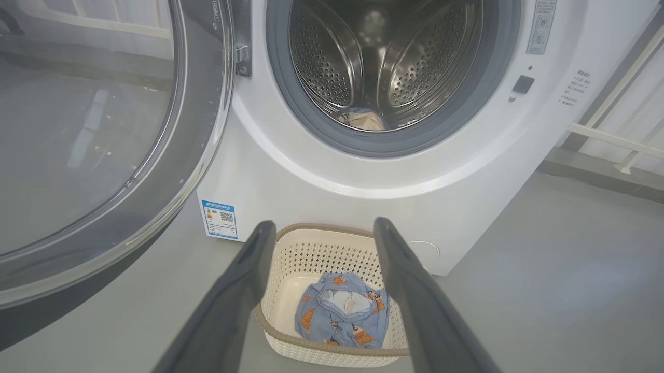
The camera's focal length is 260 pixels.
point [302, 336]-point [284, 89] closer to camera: Point [284, 89].
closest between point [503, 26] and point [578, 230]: Point [503, 26].
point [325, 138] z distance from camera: 421 millimeters.
